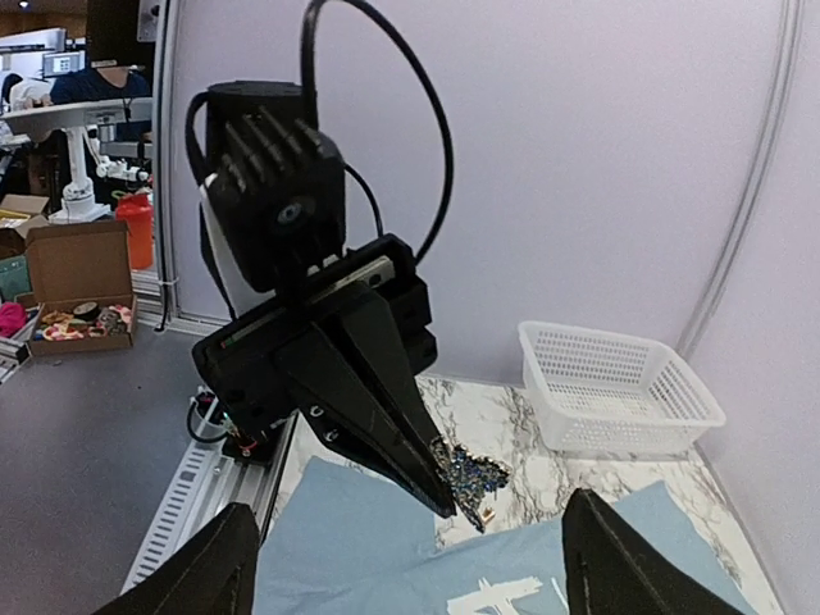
* **Euclidean distance to the light blue T-shirt at <349, 550> from fingertips:** 16.2 inches
